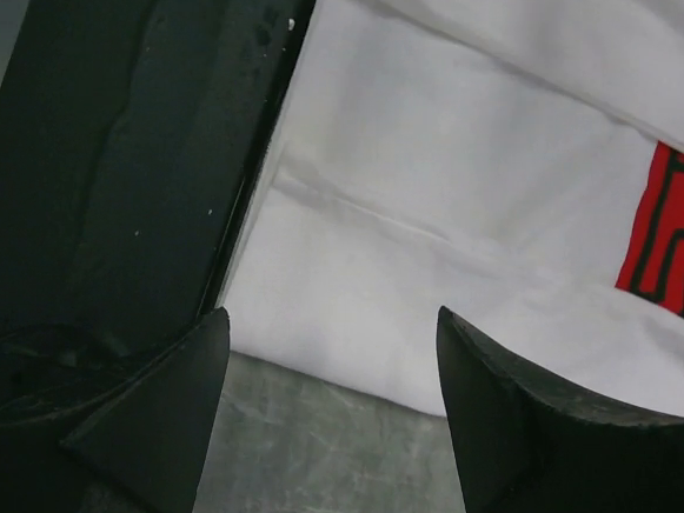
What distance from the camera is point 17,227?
8.56 inches

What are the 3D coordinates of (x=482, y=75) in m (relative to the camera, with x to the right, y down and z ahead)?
(0.077, -0.099, 0.254)

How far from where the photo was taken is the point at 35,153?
0.716 ft

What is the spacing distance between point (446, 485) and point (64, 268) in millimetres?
231

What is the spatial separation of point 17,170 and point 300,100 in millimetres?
139

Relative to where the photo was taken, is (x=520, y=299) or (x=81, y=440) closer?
(x=81, y=440)

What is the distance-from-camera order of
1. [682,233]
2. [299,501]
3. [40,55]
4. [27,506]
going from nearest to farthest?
1. [27,506]
2. [40,55]
3. [299,501]
4. [682,233]

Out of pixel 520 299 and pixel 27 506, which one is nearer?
pixel 27 506

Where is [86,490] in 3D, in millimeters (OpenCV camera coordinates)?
(-39, 35, 69)

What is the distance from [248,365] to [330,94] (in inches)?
5.78

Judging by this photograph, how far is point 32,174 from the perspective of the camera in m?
0.218

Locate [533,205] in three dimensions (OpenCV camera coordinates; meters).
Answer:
(0.108, -0.029, 0.259)

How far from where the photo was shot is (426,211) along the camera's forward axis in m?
0.249

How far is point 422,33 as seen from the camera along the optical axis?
0.816ft

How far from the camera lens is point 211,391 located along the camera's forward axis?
130 millimetres

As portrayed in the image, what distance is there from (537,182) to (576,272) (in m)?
0.056

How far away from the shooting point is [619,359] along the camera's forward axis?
0.268m

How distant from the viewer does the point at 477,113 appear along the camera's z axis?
0.833ft

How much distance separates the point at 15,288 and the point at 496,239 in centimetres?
24.3

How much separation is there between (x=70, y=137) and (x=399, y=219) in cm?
16.6

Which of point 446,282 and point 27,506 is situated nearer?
point 27,506

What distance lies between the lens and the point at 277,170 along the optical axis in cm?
23.7

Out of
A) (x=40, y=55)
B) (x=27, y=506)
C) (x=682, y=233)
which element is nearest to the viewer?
(x=27, y=506)
